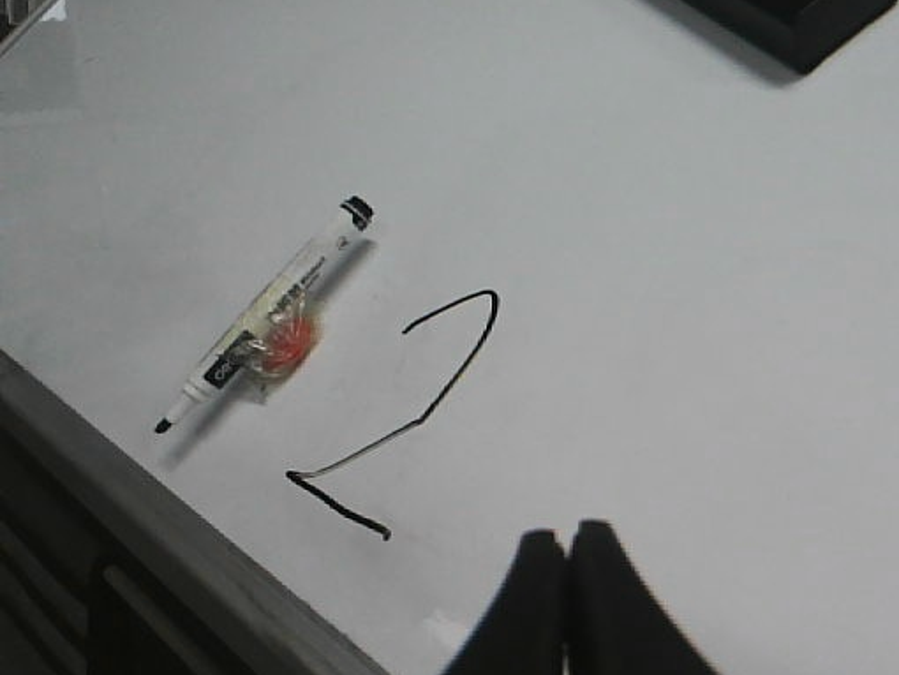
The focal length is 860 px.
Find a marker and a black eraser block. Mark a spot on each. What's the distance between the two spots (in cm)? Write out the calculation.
Marker: at (326, 249), depth ≈ 39.7 cm
Black eraser block: at (797, 4), depth ≈ 34.7 cm
Offset across the image ≈ 22.2 cm
Depth offset = 39.7 - 34.7 = 5.0 cm
Straight-line distance = √(offset across the image² + depth offset²) = √(22.2² + 5.0²) = 22.8 cm
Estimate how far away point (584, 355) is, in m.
0.335
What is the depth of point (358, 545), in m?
0.331
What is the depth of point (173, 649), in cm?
45.2
